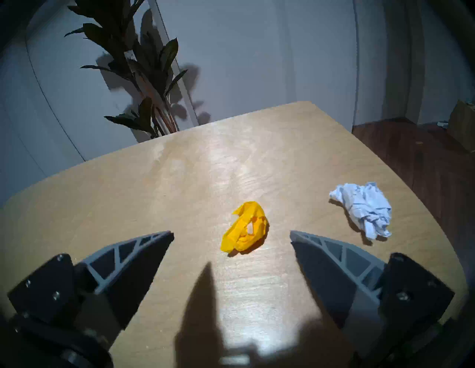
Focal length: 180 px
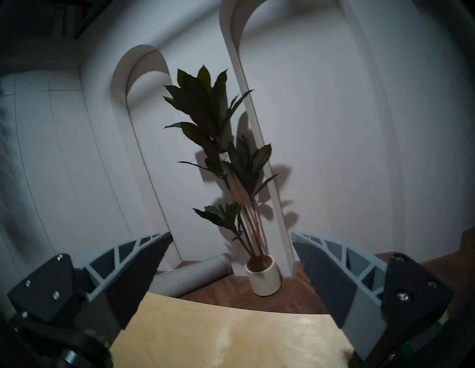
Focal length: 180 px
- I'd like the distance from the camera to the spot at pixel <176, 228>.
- 1944 mm
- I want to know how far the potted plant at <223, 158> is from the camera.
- 1108 mm
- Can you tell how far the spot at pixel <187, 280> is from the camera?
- 1406 mm
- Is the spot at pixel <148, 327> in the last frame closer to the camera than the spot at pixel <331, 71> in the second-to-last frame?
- Yes
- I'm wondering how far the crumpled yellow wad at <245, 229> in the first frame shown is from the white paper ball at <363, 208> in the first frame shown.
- 94 mm
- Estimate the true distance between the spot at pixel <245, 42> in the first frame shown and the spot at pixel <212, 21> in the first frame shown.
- 272 mm
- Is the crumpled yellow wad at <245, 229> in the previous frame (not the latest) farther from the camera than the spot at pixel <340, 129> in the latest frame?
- No
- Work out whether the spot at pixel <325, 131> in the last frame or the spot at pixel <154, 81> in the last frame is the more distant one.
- The spot at pixel <154, 81> in the last frame
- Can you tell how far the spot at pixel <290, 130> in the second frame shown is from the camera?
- 1249 mm
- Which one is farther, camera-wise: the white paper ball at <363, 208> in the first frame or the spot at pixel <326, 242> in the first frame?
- The white paper ball at <363, 208> in the first frame
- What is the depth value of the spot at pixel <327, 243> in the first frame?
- 86 mm
